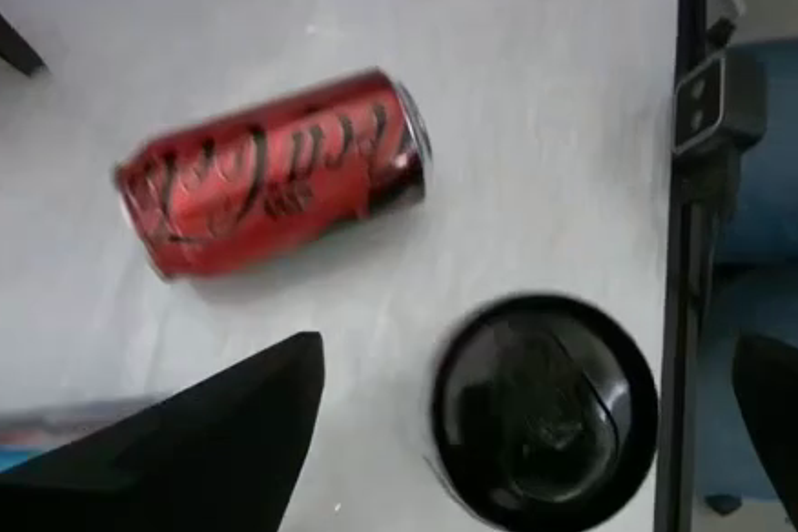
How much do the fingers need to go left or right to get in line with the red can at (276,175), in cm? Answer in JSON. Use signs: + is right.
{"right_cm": -8.5}
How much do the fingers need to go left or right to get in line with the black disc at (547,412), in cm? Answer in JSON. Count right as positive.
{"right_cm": 0.8}
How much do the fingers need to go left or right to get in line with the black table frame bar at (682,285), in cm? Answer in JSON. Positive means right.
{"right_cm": 10.3}
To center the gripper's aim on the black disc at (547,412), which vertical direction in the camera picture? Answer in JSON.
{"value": "down"}
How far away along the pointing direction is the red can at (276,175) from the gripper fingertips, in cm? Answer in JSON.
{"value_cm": 12.6}
